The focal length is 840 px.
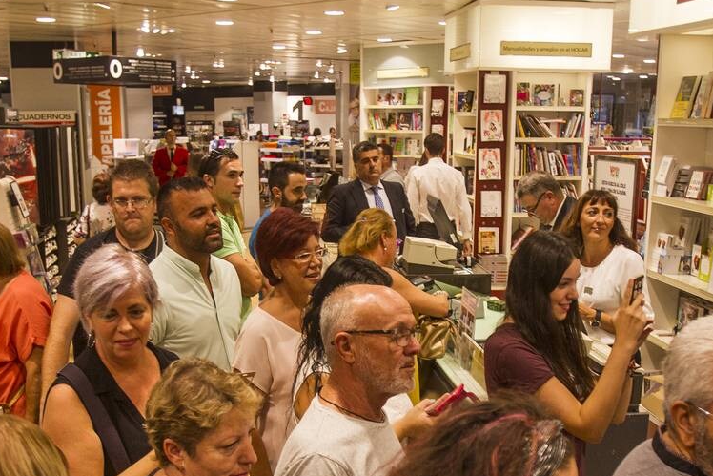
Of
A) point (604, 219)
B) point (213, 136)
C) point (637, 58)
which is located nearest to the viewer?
point (604, 219)

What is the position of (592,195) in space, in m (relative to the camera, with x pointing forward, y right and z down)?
(4.40, 1.24, -0.23)

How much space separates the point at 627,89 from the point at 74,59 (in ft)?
62.6

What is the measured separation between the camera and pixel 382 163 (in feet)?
22.8

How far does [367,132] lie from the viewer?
16316 mm

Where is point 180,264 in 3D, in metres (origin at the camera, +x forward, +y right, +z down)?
(3.32, -0.68, 0.11)

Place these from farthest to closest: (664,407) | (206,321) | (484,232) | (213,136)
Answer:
1. (213,136)
2. (484,232)
3. (206,321)
4. (664,407)

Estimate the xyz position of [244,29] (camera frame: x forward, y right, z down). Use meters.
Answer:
(13.68, -1.73, -3.24)

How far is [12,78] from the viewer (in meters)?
16.5

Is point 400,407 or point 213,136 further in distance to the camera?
point 213,136

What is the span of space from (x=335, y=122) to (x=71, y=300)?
29.1 meters

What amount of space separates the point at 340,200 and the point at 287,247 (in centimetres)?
376

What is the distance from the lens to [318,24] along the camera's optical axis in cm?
1265

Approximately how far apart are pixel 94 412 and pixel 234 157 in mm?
3616

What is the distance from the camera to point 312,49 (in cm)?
1797

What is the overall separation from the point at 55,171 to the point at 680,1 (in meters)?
8.36

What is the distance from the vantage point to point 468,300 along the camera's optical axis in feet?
13.2

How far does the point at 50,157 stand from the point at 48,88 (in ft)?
20.7

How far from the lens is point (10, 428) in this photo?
1.56 m

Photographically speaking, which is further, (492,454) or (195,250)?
(195,250)

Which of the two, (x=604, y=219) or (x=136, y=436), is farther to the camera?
(x=604, y=219)

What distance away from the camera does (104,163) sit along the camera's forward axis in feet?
53.2

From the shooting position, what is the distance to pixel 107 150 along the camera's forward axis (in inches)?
714
